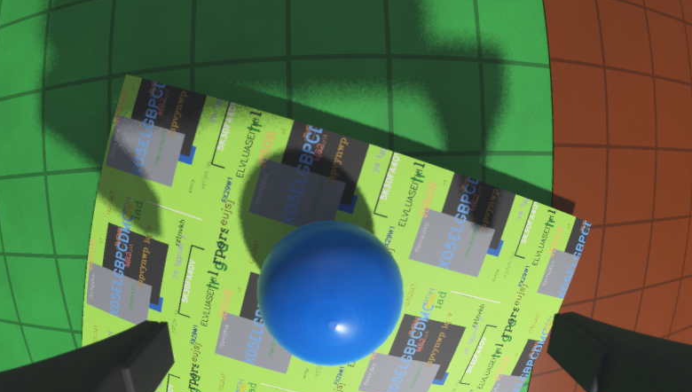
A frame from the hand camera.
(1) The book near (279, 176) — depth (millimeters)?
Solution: 127 mm
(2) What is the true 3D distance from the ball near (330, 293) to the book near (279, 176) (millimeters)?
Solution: 51 mm
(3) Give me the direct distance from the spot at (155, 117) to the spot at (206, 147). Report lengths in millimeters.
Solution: 22 mm
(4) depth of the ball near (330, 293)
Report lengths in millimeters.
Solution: 90 mm
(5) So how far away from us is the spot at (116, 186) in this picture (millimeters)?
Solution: 124 mm
